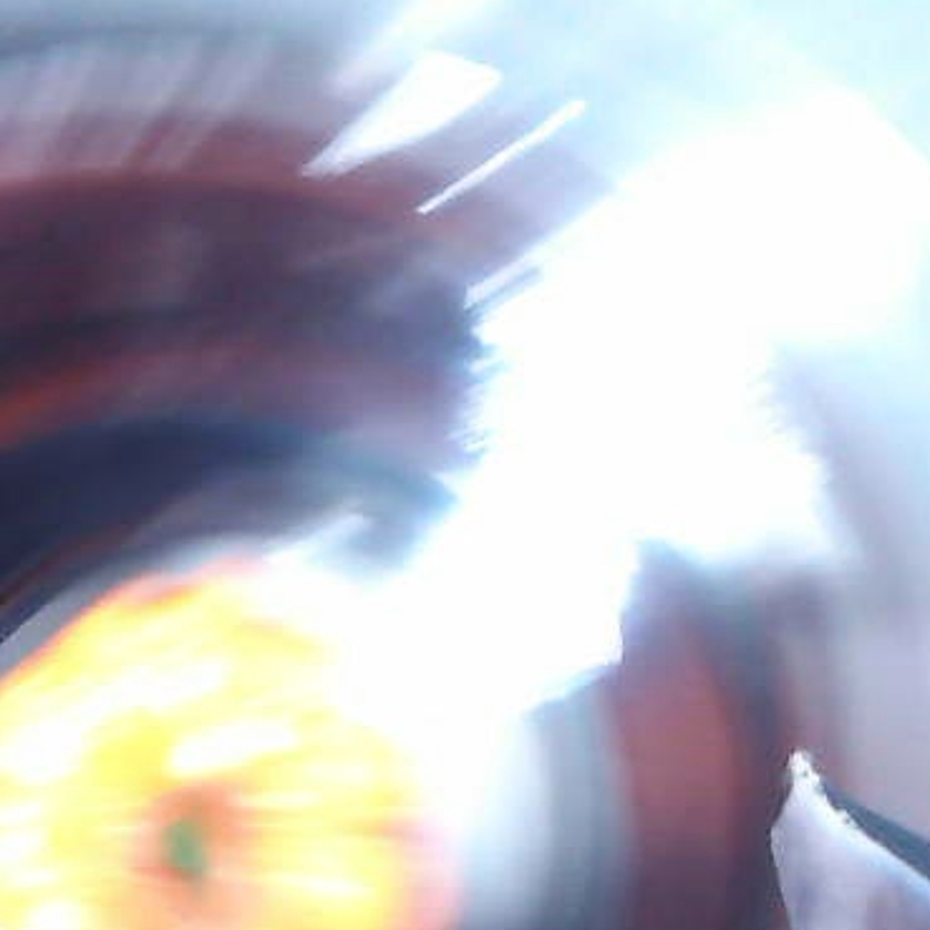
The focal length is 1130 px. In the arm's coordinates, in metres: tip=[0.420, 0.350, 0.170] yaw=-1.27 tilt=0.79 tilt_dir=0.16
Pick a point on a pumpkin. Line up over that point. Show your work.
Pumpkin: at (200, 822)
Spot straight below the gripper: (338, 862)
Gap right in the image ≈ -0.021 m
Gap up in the image ≈ 0.004 m
Image right, in the arm's axes = (cos(yaw), sin(yaw)) = (cos(-1.27), sin(-1.27)) = (0.296, -0.955)
Image up, in the arm's axes = (-sin(yaw), cos(yaw)) = (0.955, 0.296)
Move = gap right * image right + gap up * image up = -0.021 * (0.296, -0.955) + 0.004 * (0.955, 0.296) = (-0.002, 0.021) m
New position = tip + move = (0.420, 0.350) + (-0.002, 0.021) = (0.418, 0.371) m
Distance to move = sqrt((-0.002)^2 + 0.021^2) = 0.021 m
Lined up before the move (within 0.02 m)? 0.021 >= 0.02, so no
